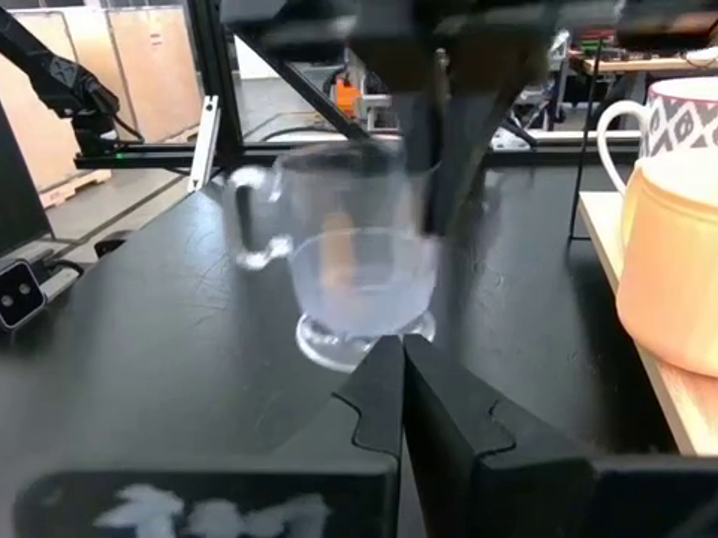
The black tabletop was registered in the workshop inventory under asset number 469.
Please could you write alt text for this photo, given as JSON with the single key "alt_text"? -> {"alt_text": "A gripper's view of a clear mug on a black tabletop, with two other mugs on a light wooden board to the right."}
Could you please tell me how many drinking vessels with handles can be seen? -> Three
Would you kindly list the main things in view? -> In view are a clear mug, an orange mug, a white mug with a dark pattern, a wooden board, a black table, black gripper parts and a black robot arm in the background.
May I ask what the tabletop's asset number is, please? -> 469
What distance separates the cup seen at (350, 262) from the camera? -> I'd estimate 202 mm.
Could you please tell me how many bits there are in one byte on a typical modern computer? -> Eight bits
